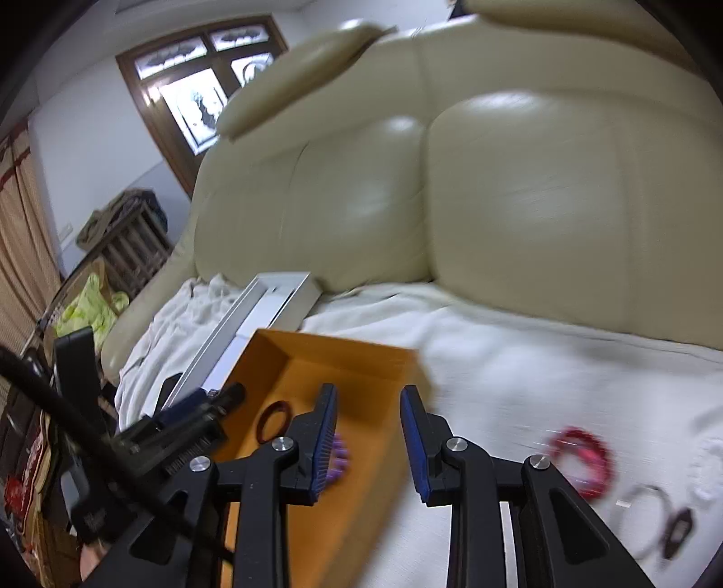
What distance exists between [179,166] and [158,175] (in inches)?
9.70

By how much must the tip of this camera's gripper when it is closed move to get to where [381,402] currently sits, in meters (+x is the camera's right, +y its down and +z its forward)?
(0.011, 0.036, 0.102)

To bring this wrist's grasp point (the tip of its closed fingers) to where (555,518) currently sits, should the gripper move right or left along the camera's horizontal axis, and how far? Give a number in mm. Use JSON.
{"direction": "right", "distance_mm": 45}

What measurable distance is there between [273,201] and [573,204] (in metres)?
0.446

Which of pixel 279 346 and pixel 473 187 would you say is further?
pixel 279 346

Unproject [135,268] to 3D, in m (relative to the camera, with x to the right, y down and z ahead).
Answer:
(-1.604, -0.342, 1.404)

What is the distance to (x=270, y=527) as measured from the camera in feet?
0.145

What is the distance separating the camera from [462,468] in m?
0.067

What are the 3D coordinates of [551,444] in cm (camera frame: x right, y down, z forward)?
(13.7, 9.4, 15.8)

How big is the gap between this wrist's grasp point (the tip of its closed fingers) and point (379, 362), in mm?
88

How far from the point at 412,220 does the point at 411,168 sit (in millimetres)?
71

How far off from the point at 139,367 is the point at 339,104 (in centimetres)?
70.7

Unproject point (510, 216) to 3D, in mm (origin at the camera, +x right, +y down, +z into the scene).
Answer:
(142, -100, 235)

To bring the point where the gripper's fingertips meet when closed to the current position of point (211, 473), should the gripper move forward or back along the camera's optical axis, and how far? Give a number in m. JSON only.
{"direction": "back", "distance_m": 0.070}

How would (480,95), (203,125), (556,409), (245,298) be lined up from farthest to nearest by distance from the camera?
1. (203,125)
2. (245,298)
3. (480,95)
4. (556,409)

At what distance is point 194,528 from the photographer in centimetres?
4.0

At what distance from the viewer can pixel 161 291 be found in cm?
67.8

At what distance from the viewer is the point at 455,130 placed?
262mm

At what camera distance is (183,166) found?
1.990m

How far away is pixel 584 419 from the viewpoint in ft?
0.513

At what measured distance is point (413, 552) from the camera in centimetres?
14.0

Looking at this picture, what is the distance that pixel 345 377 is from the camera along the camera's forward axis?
263mm

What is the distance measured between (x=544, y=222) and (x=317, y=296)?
30.7cm

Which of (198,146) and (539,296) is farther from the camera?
(198,146)

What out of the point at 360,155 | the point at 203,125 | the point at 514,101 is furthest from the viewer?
the point at 203,125

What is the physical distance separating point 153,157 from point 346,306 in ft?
9.248

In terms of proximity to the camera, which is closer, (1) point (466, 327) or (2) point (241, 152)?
(1) point (466, 327)
